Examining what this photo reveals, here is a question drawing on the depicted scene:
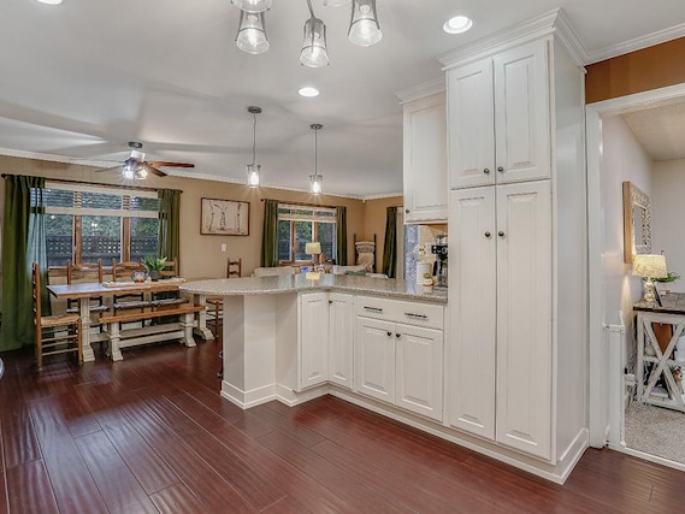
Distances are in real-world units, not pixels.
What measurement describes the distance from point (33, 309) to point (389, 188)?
19.7 feet

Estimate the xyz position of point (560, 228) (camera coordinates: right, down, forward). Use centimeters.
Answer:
(115, -15, 205)

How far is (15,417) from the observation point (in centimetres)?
284

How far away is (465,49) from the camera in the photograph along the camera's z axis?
232 centimetres

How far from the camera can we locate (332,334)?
10.3 ft

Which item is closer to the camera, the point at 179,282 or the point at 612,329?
the point at 612,329

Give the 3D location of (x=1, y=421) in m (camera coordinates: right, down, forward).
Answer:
(-2.39, 1.16, 2.75)

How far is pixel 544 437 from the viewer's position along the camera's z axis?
2.04 m

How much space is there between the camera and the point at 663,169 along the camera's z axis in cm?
498

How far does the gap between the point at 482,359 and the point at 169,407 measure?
2355 mm

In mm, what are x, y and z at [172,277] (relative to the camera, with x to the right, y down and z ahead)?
(-2378, 287, 5480)

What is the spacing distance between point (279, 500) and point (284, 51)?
250 centimetres

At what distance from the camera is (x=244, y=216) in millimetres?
7081

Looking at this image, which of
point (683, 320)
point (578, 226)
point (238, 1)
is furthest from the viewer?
point (683, 320)

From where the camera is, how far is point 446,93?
8.38ft

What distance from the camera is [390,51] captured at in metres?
2.36

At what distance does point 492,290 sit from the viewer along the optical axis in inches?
87.9

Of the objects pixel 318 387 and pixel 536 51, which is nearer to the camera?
pixel 536 51

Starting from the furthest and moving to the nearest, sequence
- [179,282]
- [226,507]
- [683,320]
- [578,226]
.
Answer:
[179,282] > [683,320] > [578,226] > [226,507]

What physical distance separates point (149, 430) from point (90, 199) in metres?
4.12

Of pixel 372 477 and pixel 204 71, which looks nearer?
pixel 372 477

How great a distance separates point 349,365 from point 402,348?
549 millimetres

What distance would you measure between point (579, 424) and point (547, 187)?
57.8 inches
